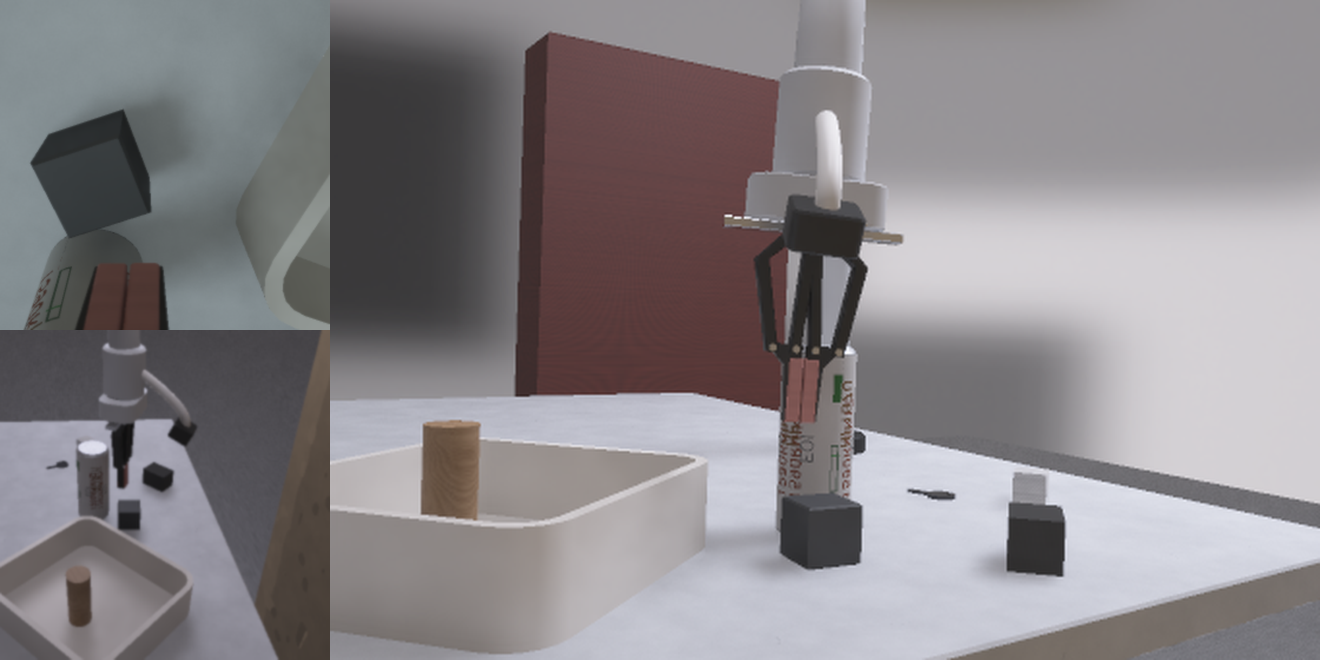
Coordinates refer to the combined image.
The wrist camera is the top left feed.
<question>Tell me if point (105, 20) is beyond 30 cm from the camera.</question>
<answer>no</answer>
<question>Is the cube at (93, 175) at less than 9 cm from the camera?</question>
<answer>no</answer>
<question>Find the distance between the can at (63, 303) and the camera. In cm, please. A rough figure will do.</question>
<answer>about 17 cm</answer>
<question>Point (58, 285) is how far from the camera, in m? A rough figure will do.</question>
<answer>about 0.18 m</answer>
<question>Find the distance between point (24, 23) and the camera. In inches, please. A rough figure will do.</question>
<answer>about 7 in</answer>
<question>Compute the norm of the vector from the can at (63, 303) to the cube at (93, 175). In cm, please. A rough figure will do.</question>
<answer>about 5 cm</answer>
